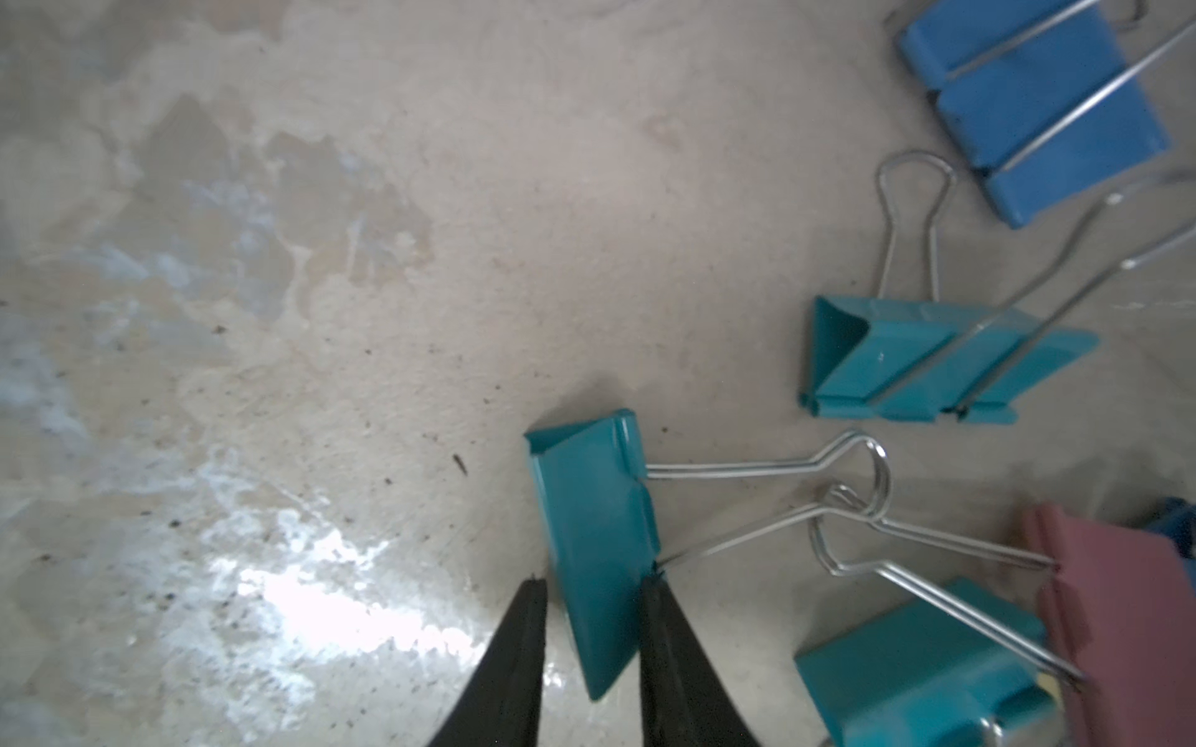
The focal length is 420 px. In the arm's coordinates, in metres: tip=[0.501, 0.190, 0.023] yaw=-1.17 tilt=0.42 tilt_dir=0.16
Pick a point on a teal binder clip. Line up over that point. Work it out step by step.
Teal binder clip: pixel (903, 359)
Going straight down, the gripper lands at: (593, 609)
Error right in the image: about 0.064 m
Error up in the image: about 0.053 m
Image right, in the arm's axes = (cos(yaw), sin(yaw)) = (cos(-1.17), sin(-1.17)) = (0.390, -0.921)
Image up, in the arm's axes = (-sin(yaw), cos(yaw)) = (0.921, 0.390)
Move = error right * image right + error up * image up = 0.064 * (0.390, -0.921) + 0.053 * (0.921, 0.390) = (0.074, -0.038) m
Target = tip + move = (0.501, 0.190) + (0.074, -0.038) = (0.575, 0.152) m
Distance to move = sqrt(0.074^2 + (-0.038)^2) = 0.083 m
Lined up to begin with (within 0.02 m)? 0.083 >= 0.02, so no
